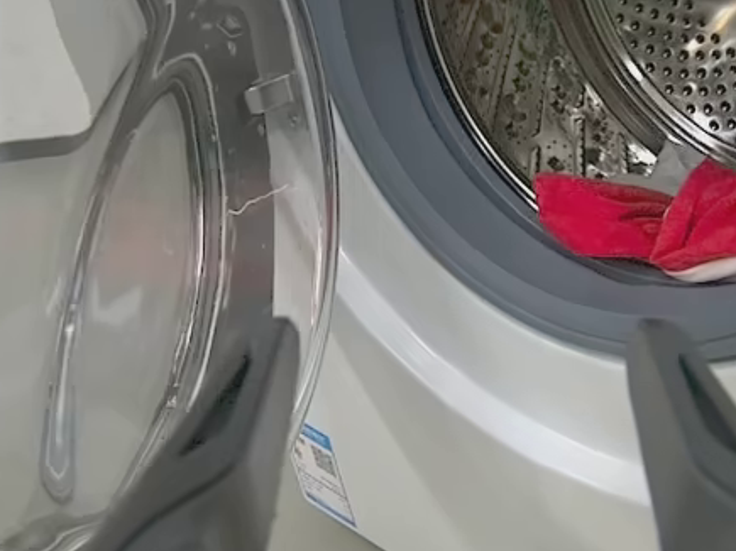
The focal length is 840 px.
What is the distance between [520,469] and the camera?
499 mm

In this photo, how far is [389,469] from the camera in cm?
62.4

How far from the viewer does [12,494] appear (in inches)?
10.03

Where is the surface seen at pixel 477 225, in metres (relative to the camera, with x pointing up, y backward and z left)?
(0.030, -0.489, -0.065)

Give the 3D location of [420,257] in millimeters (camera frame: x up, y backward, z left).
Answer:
(11, -506, -32)

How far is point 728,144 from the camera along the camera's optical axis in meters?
0.705

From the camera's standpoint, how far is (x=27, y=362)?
253 millimetres

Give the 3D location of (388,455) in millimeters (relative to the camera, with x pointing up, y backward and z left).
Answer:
(-134, -615, -15)

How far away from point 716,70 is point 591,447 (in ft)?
1.303

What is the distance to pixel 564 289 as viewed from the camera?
0.447 metres

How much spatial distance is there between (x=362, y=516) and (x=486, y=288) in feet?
1.030

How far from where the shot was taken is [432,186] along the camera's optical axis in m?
0.492

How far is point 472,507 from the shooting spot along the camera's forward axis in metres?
0.563

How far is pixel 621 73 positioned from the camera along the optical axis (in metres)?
0.769
